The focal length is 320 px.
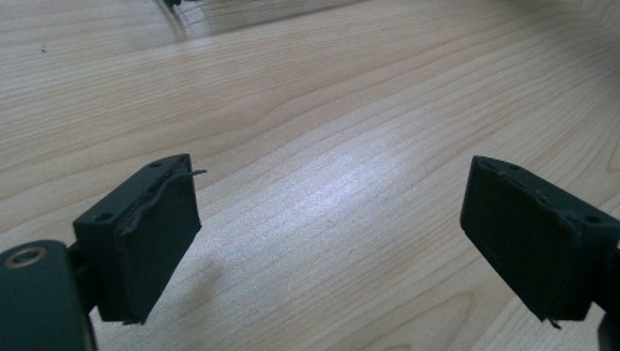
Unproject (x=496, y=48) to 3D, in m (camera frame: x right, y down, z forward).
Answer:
(0.143, -0.098, 0.242)

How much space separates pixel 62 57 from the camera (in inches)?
6.45

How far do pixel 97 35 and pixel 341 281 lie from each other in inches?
7.26

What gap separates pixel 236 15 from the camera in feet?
0.673

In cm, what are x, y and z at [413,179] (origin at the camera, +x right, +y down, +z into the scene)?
(5.4, 0.2, 16.6)

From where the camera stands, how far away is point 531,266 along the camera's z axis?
0.247 ft

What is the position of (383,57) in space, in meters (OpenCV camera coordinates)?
(0.049, -0.079, 0.212)

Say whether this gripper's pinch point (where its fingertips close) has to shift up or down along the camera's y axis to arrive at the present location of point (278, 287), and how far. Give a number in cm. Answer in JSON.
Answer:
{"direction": "down", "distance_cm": 4.3}

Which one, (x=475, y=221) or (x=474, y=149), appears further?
(x=474, y=149)

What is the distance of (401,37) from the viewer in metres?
0.227

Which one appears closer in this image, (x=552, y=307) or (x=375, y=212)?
(x=552, y=307)

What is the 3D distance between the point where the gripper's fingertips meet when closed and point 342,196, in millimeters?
43

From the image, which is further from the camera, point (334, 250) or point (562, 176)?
point (562, 176)

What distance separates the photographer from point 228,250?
0.131 meters

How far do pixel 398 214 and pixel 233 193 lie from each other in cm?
7.9

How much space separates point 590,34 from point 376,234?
30.2cm

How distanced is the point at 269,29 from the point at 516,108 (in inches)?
6.76

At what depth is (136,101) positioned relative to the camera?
15.9 cm

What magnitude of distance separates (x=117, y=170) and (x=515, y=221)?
0.150 m

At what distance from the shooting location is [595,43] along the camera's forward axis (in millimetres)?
277

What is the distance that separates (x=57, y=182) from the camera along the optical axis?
132 millimetres

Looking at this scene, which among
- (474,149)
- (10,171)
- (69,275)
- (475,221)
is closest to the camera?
(69,275)

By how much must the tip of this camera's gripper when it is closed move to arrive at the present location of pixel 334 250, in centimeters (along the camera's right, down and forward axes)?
(0.1, 3.1, 2.7)

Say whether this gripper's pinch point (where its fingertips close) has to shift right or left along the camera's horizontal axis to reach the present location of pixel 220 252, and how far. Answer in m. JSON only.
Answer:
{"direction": "left", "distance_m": 0.047}

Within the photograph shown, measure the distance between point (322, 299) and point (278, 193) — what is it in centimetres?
5.0

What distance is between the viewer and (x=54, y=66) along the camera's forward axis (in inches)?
6.31

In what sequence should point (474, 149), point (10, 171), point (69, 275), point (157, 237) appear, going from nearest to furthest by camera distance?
point (69, 275), point (157, 237), point (10, 171), point (474, 149)
